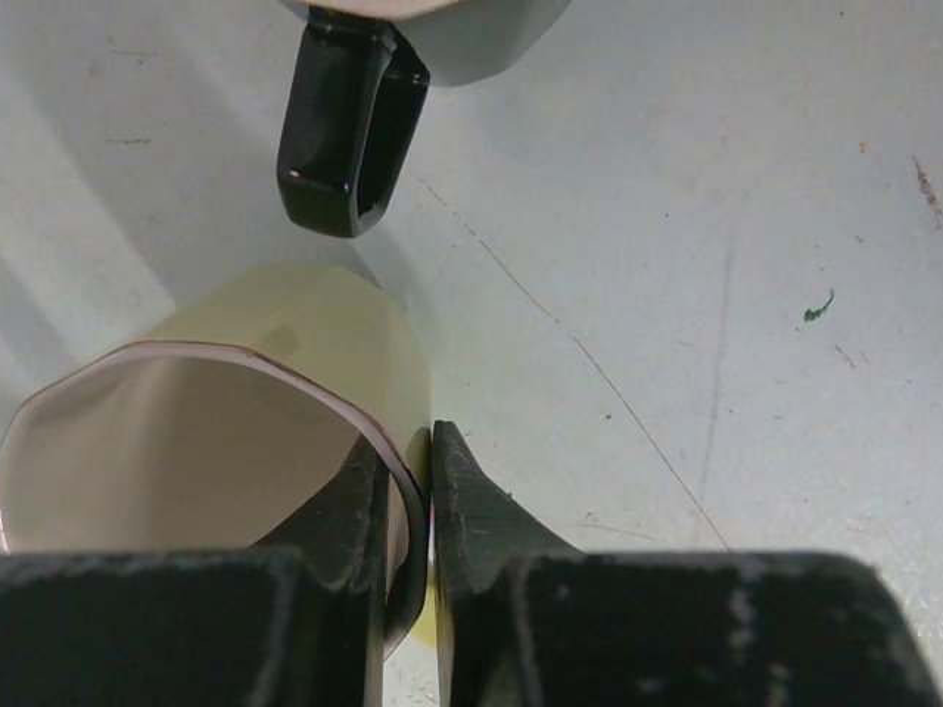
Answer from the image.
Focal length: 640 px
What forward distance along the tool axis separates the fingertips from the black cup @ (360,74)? About 2.9 cm
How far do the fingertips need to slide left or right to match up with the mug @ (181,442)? 5.6 cm to the left
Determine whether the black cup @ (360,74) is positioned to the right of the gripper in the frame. No
